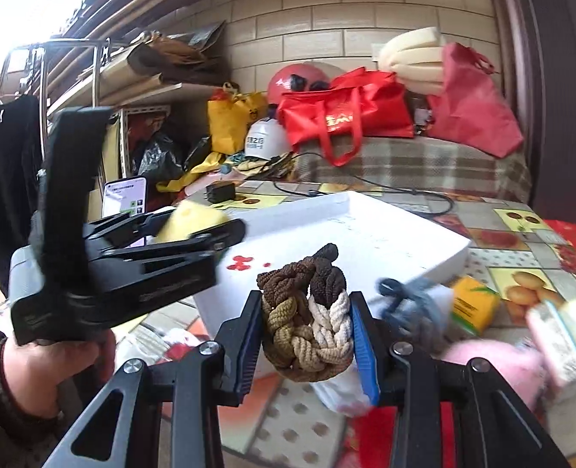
For this image, determine the depth of the fruit-print tablecloth at pixel <520, 277>.
It's about 9.6 in away.
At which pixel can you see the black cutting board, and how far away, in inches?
I can't find the black cutting board in this picture.
How far into the scene is the grey-blue scrunchie, counting from the camera?
It's about 6.0 in away.
How far apart, point to point, are the spot at <148, 117> and the yellow carton at pixel <473, 304>?
About 51.6 in apart.
